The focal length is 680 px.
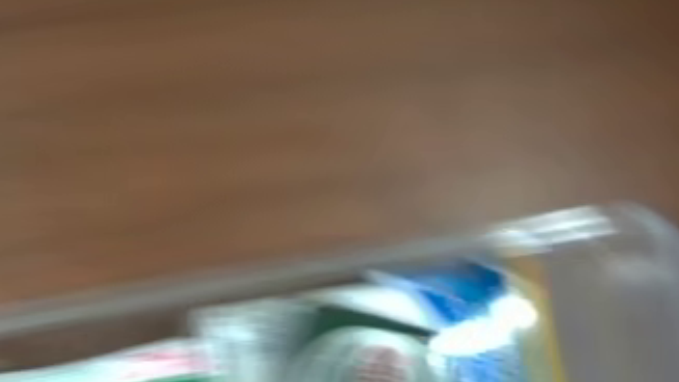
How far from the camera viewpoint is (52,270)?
0.286 meters

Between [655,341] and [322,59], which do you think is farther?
[655,341]

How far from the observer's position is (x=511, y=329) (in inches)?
12.46

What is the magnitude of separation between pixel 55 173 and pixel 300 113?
121mm

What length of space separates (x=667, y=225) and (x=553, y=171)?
81 mm

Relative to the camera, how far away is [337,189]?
1.112 feet

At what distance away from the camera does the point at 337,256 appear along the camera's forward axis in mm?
332

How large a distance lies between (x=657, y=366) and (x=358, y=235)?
189mm

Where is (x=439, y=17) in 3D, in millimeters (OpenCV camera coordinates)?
(54, -96, 380)

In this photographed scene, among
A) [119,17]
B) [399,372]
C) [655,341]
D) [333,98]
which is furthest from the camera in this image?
[655,341]

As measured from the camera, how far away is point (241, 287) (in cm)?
31.2

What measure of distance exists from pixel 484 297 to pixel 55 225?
19.7 cm

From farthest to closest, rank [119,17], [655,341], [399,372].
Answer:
[655,341], [119,17], [399,372]

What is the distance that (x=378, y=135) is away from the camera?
0.353m

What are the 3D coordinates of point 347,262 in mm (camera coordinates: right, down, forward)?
(3, 35, 333)

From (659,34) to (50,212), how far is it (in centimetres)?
37.0

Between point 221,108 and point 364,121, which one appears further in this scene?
point 364,121

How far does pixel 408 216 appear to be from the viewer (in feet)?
1.147

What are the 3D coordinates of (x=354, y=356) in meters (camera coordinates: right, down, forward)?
(0.006, 0.069, 0.283)

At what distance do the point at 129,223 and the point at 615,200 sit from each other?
0.270 metres

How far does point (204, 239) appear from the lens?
1.022ft

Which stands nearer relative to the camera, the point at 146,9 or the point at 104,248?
the point at 104,248

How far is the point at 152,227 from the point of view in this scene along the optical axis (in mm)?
305
